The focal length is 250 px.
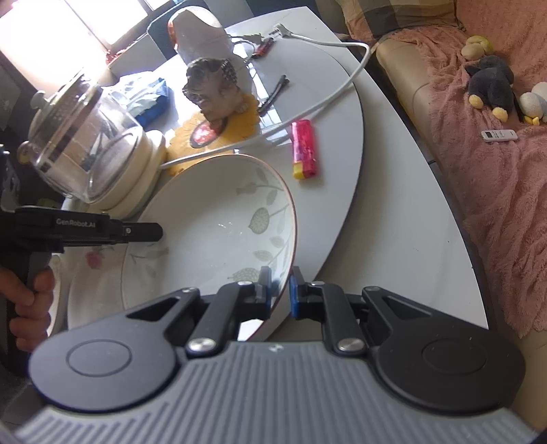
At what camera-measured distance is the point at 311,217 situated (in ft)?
0.789

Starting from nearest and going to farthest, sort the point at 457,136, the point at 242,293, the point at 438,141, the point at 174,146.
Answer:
1. the point at 242,293
2. the point at 174,146
3. the point at 457,136
4. the point at 438,141

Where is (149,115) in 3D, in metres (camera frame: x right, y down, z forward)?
(-0.274, -0.206, 0.472)

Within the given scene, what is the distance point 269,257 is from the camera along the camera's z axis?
178 millimetres

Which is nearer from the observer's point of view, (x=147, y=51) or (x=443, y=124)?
(x=443, y=124)

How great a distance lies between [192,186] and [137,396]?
0.201 meters

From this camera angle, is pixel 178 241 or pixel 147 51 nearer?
pixel 178 241

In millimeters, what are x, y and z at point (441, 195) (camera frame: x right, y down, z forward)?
(168, -16, 219)

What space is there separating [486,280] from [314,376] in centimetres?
79.9

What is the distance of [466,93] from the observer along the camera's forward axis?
637mm

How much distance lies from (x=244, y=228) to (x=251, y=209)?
0.016m

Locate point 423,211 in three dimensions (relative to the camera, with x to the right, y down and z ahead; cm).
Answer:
(14.4, 0.1, 21.9)

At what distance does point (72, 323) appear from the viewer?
25.7 centimetres

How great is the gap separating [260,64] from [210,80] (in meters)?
0.180

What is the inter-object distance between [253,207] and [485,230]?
2.150 ft

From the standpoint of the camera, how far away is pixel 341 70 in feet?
1.106

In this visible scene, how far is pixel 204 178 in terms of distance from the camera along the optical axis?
0.711 ft

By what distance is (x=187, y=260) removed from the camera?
207mm

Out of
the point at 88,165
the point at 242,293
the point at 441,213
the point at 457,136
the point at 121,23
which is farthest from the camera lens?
the point at 121,23

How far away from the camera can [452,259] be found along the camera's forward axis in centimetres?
18.8

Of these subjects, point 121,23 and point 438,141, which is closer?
point 438,141

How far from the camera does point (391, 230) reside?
0.224 m

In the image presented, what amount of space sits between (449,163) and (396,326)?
81.2 centimetres
